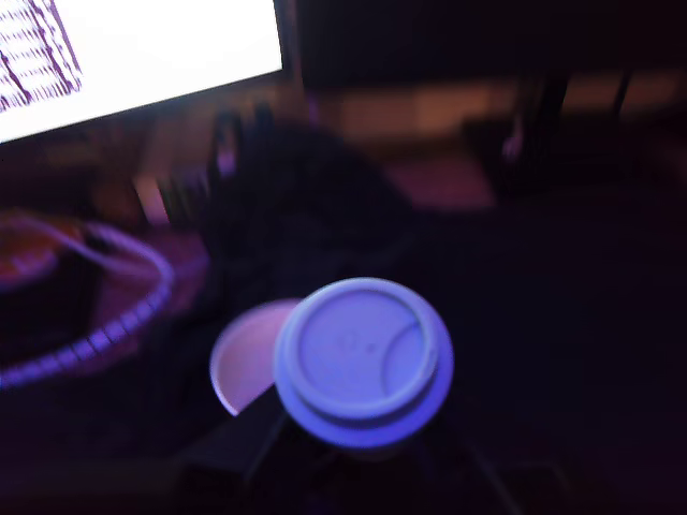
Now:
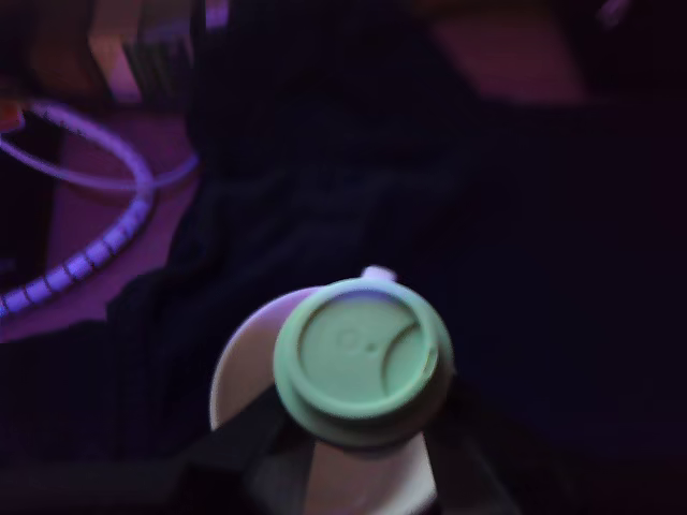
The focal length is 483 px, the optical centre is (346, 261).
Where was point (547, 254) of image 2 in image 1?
[470, 307]
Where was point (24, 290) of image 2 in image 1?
[72, 348]
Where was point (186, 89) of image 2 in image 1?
[201, 212]
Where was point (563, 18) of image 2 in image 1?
[478, 158]
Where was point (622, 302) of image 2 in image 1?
[527, 336]
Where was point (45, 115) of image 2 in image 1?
[97, 232]
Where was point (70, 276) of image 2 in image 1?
[108, 337]
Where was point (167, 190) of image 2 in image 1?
[185, 279]
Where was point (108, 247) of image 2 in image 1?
[139, 317]
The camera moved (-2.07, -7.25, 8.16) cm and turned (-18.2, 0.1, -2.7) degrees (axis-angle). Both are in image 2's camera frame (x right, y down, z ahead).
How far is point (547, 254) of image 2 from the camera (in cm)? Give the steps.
In image 1: (470, 307)
Lens distortion: small
With the camera's turn undone = (470, 307) rotated by (18.2, -0.1, 2.7) degrees = (473, 158)
Disparity in y = 158 − 254 = -96 px
Pixels from centre = 158 − 261 = -103 px
Depth = (focal length × move down − pixels from centre × move ahead) ÷ disparity = (483 × (-7.25) − (-103) × 8.16) ÷ (-96) = (-3501.75 − (-840.48)) ÷ (-96) = -2661.27 ÷ (-96) = 27.7 cm
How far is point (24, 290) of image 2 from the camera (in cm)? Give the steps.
In image 1: (72, 348)
Lens distortion: small
With the camera's turn undone = (72, 348) rotated by (18.2, -0.1, 2.7) degrees = (71, 180)
Disparity in y = 180 − 290 = -110 px
Pixels from centre = 180 − 261 = -81 px
Depth = (focal length × move down − pixels from centre × move ahead) ÷ disparity = (483 × (-7.25) − (-81) × 8.16) ÷ (-110) = (-3501.75 − (-660.96)) ÷ (-110) = -2840.79 ÷ (-110) = 25.8 cm
